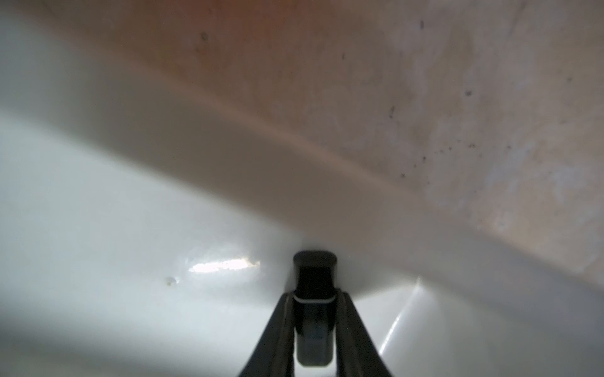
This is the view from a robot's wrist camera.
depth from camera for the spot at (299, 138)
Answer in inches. 3 inches
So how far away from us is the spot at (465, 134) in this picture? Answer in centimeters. 8 centimeters
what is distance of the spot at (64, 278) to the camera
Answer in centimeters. 9 centimeters
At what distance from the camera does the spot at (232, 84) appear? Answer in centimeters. 7 centimeters
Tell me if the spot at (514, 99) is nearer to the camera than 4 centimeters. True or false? false
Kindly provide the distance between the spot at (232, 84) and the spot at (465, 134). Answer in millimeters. 89 millimeters
